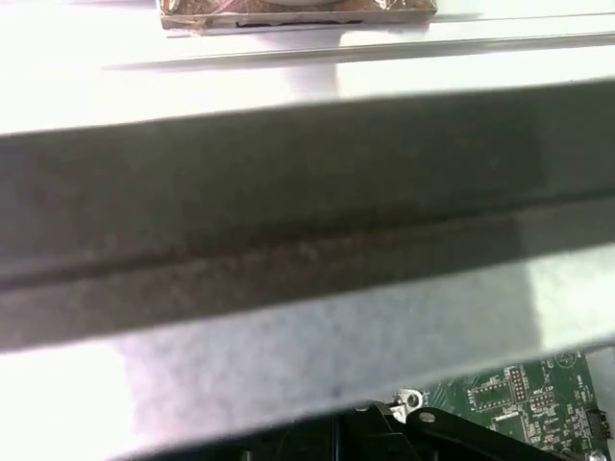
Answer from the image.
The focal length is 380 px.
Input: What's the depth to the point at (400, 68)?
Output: 0.223 metres
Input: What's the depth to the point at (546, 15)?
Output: 0.243 metres
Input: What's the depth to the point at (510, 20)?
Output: 0.239 metres
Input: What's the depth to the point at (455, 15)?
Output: 0.233 metres
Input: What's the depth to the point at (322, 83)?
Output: 0.214 metres
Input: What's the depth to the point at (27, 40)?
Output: 0.191 metres
